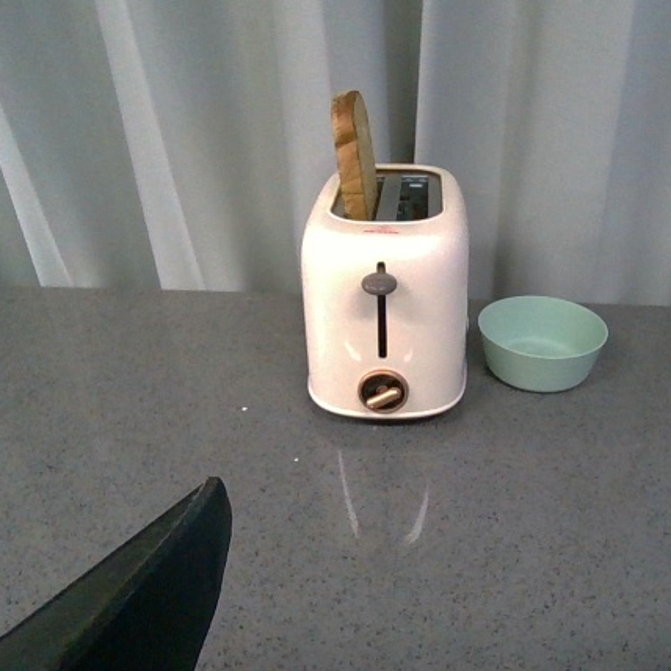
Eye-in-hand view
Input: Could you tell me how far to the left or right the toaster near column 384, row 295 is from the fingers? No need to be exact.
Output: Left by 3 centimeters
Input: Find the distance between the toaster near column 384, row 295 and the camera. No need to be exact.
Output: Around 42 centimeters
